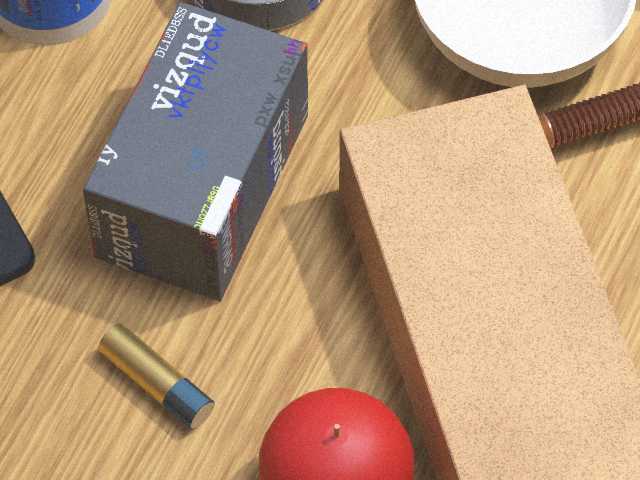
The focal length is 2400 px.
1. Please determine how far apart the battery near <156, 376> and point <215, 289> are. Use mm. No need to be exact. Don't use digits.
Fifty-nine millimetres.
2. How far away does the box near <198, 150> sit from the point where this was shot, in mm? No need to be exact. Don't use digits.
One thousand two hundred millimetres.
3. the camera and the battery near <156, 376> more than 500 millimetres apart?
Yes.
4. Estimate how far from the lens point <597, 440> is. Use mm. No need to be exact. Don't use digits.
One thousand one hundred thirty-four millimetres.
5. For this image, determine the depth of point <180, 238>. Use mm. No need to be exact. Don't use digits.
One thousand one hundred ninety-four millimetres.
6. Compute the norm of the vector from point <490, 111> to the box near <198, 150>. Use mm. No need to be exact. Don't use digits.
One hundred fifty-one millimetres.
7. From this vantage point, how far off is point <631, 9>, in mm? No need to be exact. Don't use digits.
One thousand two hundred seventy-two millimetres.
